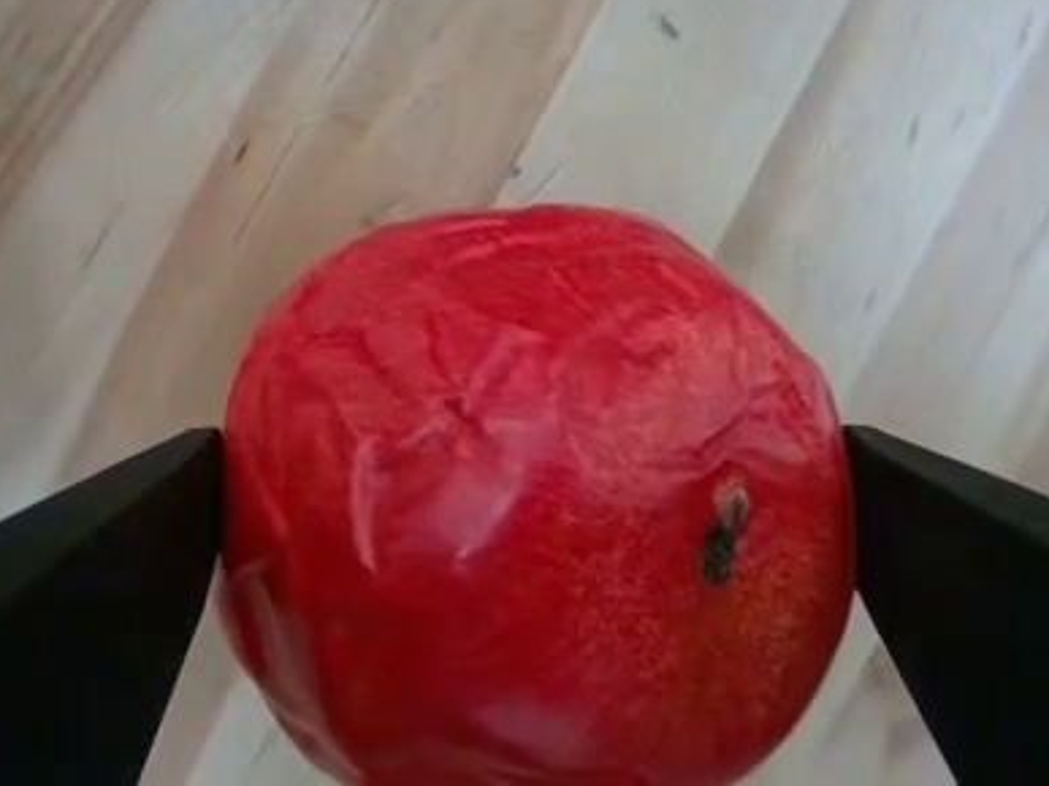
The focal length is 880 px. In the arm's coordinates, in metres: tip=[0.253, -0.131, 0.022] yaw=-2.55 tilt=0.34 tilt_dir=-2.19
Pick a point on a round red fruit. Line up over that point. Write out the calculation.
Round red fruit: at (524, 486)
Going straight down, the gripper lands at: (533, 459)
Offset right in the image ≈ -0.012 m
Offset up in the image ≈ 0.009 m, after correcting for the viewing angle (in raw pixels, the point is below the landing spot)
Image right, in the arm's axes = (cos(yaw), sin(yaw)) = (cos(-2.55), sin(-2.55)) = (-0.830, -0.558)
Image up, in the arm's axes = (-sin(yaw), cos(yaw)) = (0.558, -0.830)
Move = offset right * image right + offset up * image up = -0.012 * (-0.830, -0.558) + 0.009 * (0.558, -0.830) = (0.015, -0.001) m
Goal = tip + move = (0.253, -0.131) + (0.015, -0.001) = (0.268, -0.132) m
Length of the move = sqrt(0.015^2 + (-0.001)^2) = 0.015 m
Lined up already (within 0.02 m)? 0.015 < 0.02, so yes
